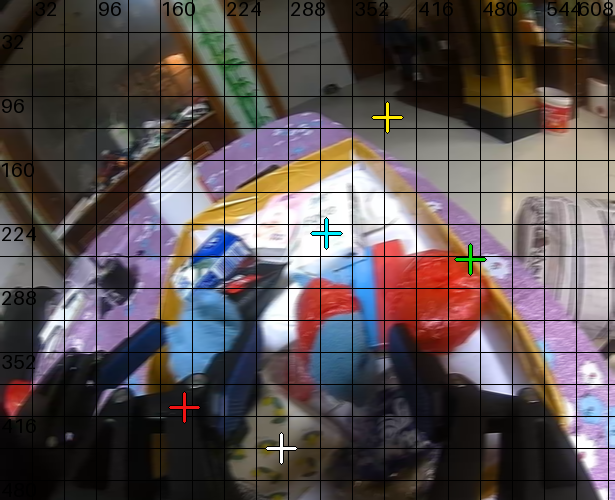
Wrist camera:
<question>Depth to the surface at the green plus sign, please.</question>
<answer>Seen from the camera, the surface at the green plus sign lies at a depth of 4.9 inches.</answer>
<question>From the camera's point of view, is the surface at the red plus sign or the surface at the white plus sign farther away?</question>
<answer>In terms of distance to the camera, between the surface at the white plus sign and the surface at the red plus sign the larger belongs to the surface at the white plus sign.</answer>
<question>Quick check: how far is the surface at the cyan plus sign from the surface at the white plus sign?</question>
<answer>The 3D distance between the surface at the cyan plus sign and the surface at the white plus sign comes to 5.5 inches.</answer>
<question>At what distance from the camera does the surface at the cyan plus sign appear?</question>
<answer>The camera sees the surface at the cyan plus sign at a depth of 7.5 inches.</answer>
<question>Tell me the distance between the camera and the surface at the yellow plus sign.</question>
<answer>The estimated depth of the surface at the yellow plus sign from the camera is 97.3 inches.</answer>
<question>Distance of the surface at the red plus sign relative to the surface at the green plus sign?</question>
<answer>The distance separating the surface at the green plus sign and the surface at the red plus sign is roughly 5.7 inches.</answer>
